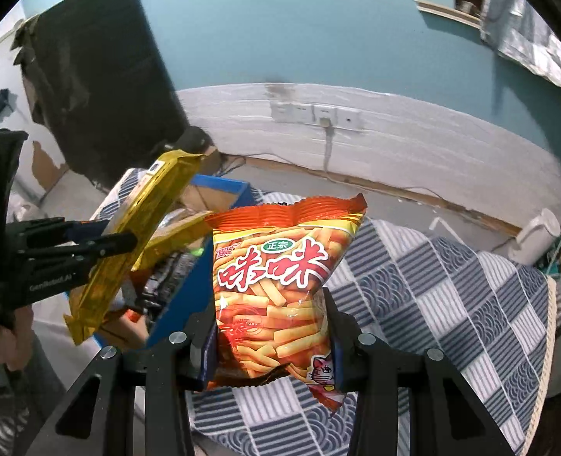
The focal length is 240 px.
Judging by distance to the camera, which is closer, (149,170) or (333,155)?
(149,170)

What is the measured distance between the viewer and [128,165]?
0.877 meters

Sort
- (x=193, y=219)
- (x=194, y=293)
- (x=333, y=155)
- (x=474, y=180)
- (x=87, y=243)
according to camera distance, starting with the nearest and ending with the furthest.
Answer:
(x=87, y=243) < (x=194, y=293) < (x=193, y=219) < (x=474, y=180) < (x=333, y=155)

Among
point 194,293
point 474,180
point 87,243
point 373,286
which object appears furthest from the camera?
point 474,180

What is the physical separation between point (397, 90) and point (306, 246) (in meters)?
0.732

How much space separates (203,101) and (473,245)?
1.278 m

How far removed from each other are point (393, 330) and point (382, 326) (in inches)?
0.69

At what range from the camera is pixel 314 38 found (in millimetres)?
551

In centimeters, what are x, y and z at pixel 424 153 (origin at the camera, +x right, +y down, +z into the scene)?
(50.0, -26.0, 69.3)

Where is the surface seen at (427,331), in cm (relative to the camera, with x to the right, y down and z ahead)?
(22.0, 15.1, 28.2)

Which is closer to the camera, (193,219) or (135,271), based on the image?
(135,271)

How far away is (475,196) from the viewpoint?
0.682 metres

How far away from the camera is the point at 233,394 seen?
0.256 metres

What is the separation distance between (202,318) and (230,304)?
1.4 centimetres

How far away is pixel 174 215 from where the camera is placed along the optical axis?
1.505 ft

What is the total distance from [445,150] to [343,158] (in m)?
0.396

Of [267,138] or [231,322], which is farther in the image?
[267,138]

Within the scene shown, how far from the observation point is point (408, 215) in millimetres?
827

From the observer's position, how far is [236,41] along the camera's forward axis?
2.100 feet

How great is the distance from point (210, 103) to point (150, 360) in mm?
1092

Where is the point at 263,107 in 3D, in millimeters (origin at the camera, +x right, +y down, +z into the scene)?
(-62, -474, 852)

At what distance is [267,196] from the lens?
0.459m

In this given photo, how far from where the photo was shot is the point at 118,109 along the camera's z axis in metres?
0.720
